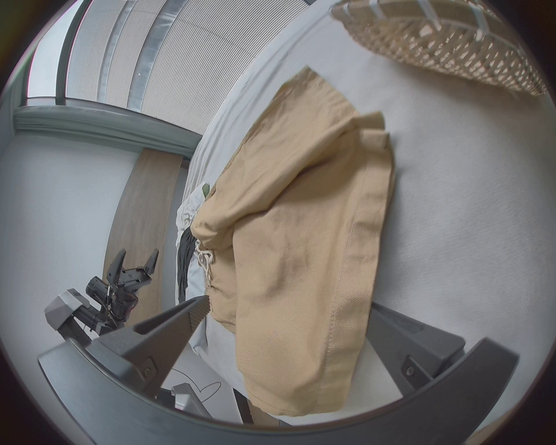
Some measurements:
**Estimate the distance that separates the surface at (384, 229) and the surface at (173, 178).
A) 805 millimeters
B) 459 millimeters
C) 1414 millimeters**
C)

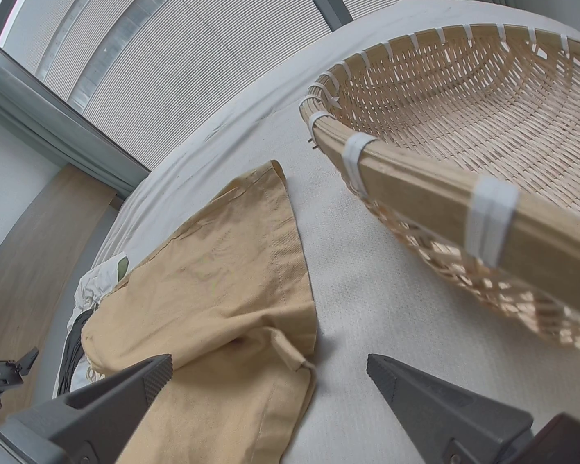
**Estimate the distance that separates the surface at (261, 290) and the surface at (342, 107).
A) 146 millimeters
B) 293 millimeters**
A)

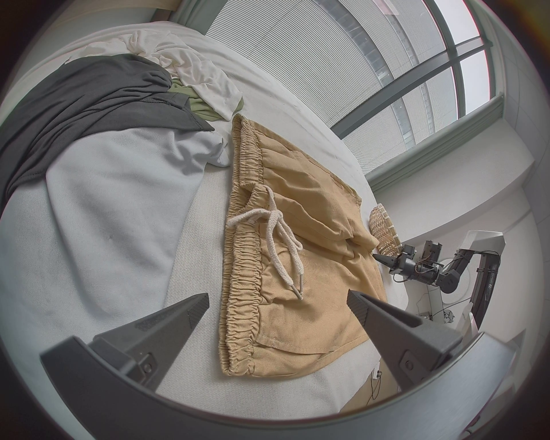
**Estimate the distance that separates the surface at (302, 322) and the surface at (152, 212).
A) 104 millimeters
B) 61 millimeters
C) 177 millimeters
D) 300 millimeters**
C)

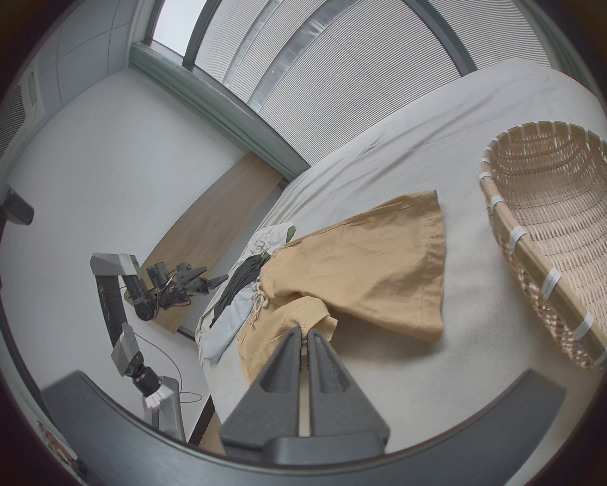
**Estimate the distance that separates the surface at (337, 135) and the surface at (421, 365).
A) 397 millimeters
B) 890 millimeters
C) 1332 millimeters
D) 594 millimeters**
C)

